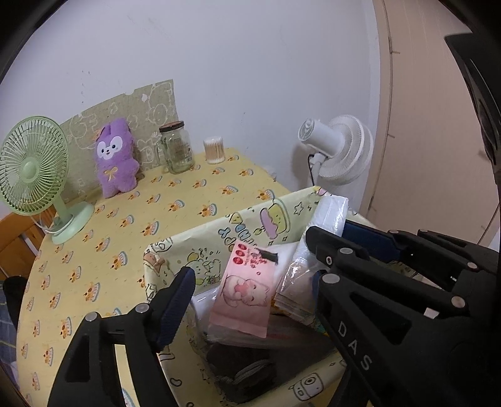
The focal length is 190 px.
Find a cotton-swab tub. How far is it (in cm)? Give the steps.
Position in the image: (214, 150)
Edges: (204, 152), (224, 149)
Span in the image = √((224 − 204)² + (152 − 149)²) = 20 px
Real span ≈ 5.8 cm
Depth = focal length × real span ÷ span in the image = 190 × 5.8 ÷ 20 = 55.1 cm
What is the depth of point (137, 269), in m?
0.255
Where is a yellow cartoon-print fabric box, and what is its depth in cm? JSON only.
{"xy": [219, 225], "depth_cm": 17.3}
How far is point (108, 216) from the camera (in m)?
0.380
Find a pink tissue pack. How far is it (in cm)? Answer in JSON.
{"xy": [244, 291], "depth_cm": 13.5}
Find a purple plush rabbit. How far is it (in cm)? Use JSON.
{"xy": [116, 160], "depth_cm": 41.5}
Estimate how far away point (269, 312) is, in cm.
12.7
